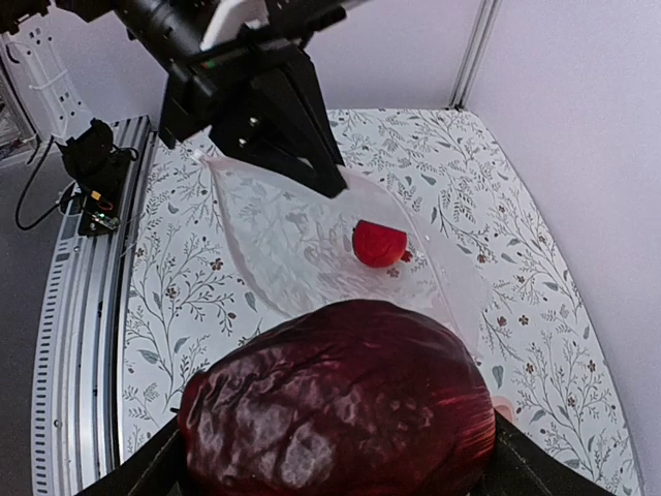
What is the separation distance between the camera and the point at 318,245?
51.0cm

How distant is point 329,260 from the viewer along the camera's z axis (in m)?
0.496

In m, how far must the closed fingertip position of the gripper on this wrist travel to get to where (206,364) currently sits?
0.357

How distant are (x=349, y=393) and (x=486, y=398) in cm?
3.4

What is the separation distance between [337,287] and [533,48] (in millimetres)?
565

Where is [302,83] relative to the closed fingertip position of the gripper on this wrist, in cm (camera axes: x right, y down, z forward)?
(-1.8, -14.0, 8.3)

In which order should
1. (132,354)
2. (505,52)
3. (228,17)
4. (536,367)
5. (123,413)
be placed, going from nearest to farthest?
1. (228,17)
2. (123,413)
3. (132,354)
4. (536,367)
5. (505,52)

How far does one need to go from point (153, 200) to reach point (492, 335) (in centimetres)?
56.7

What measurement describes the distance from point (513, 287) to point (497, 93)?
0.433 meters

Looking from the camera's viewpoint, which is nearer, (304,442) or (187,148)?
(304,442)

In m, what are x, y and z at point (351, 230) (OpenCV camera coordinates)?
(0.029, -0.022, 0.528)

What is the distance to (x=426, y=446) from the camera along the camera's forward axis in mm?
62

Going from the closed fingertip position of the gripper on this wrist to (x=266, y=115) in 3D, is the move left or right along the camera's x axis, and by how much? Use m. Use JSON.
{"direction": "left", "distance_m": 0.035}

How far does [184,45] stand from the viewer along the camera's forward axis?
16.5 centimetres

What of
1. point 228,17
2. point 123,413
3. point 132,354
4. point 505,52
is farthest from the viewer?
point 505,52

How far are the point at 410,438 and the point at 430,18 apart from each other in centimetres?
77.2

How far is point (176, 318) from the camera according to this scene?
0.429 meters

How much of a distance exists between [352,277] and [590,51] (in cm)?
52.3

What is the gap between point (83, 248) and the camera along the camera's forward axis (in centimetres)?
47.2

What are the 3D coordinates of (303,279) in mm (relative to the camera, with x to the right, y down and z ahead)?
(-40, 46, 477)

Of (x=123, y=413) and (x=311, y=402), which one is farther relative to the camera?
(x=123, y=413)

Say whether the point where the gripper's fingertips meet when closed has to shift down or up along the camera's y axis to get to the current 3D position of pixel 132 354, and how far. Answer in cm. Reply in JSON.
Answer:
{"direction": "down", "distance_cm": 9.0}

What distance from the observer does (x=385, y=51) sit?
66.6 centimetres

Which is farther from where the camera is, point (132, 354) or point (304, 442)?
point (132, 354)

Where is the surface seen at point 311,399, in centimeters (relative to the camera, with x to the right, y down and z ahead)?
(-0.4, 3.1, 6.5)

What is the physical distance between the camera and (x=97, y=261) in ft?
1.518

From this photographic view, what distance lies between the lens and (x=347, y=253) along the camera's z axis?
1.658ft
